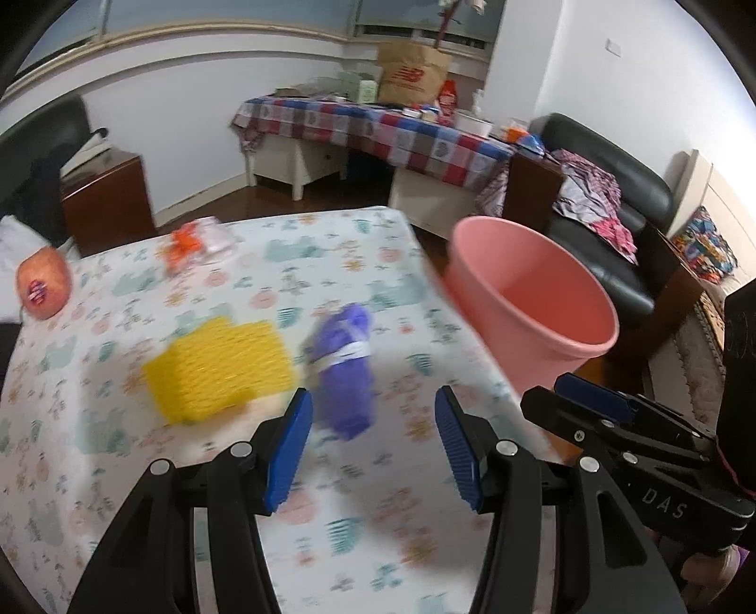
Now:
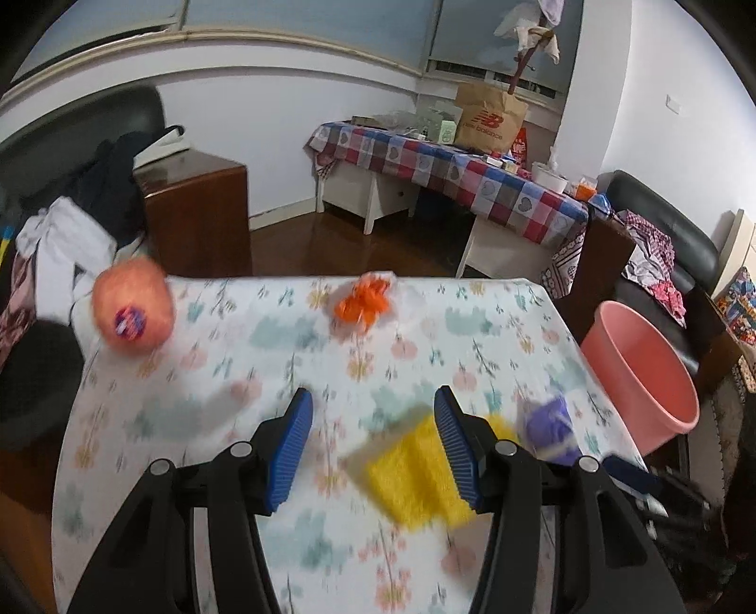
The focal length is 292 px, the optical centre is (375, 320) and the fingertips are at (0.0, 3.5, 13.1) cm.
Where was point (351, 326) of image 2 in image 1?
[180, 267]
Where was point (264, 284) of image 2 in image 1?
[129, 247]
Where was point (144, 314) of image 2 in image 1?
[45, 283]
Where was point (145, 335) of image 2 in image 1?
[47, 298]
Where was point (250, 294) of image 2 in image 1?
[119, 257]
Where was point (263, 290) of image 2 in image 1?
[127, 252]
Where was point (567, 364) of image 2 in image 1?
[407, 281]
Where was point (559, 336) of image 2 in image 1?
[401, 254]
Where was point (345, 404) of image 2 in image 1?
[156, 326]
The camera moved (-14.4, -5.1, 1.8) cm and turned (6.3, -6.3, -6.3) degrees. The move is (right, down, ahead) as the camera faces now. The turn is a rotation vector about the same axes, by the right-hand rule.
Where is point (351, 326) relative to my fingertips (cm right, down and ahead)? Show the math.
Match in image 1: (180, 267)
Lens distortion: too large to triangulate
Estimated depth ~ 25.5 cm
Right of the camera = (x - centre x) * depth / focal length = (351 - 375) * 25.5 / 292 = -2.1 cm
Down from the camera = (y - centre y) * depth / focal length = (326 - 320) * 25.5 / 292 = 0.5 cm
From the fingertips = (right, down, depth) - fingertips = (-2.1, 0.5, 25.5) - (0.0, 3.5, 13.1) = (-2.1, -3.0, 12.4) cm
If I closed now, would that point be between the fingertips? no
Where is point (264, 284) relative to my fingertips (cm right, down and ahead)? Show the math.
Match in image 1: (129, 247)
Lens distortion: too large to triangulate
Estimated depth ~ 25.9 cm
Right of the camera ~ -10.5 cm
Down from the camera ~ -3.5 cm
From the fingertips = (right, down, depth) - fingertips = (-10.5, -3.5, 25.9) - (0.0, 3.5, 13.1) = (-10.5, -7.0, 12.8) cm
If I closed now, would that point be between the fingertips? no
